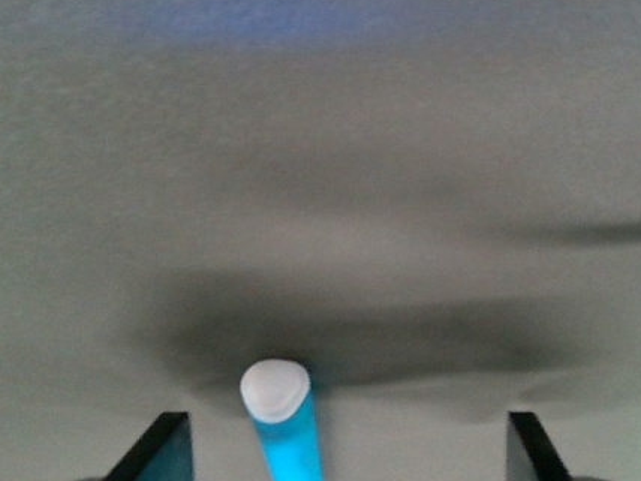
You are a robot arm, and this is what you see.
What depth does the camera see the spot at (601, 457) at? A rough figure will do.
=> I'd say 17 centimetres.
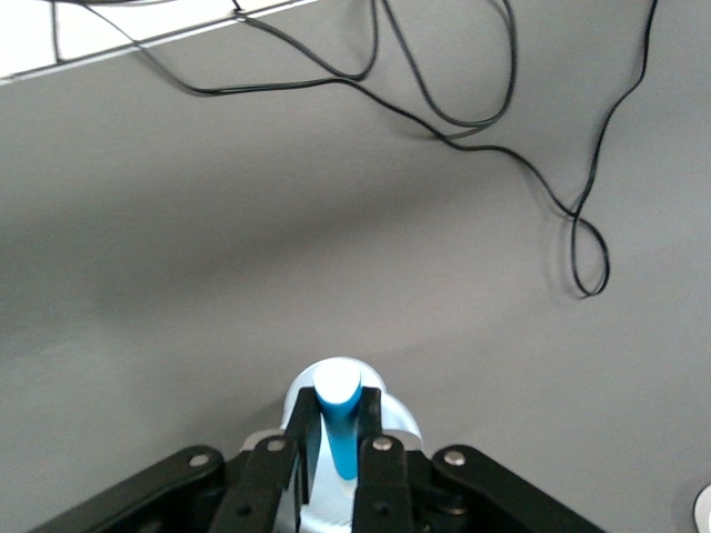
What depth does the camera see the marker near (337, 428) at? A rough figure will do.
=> I'd say 15 centimetres.
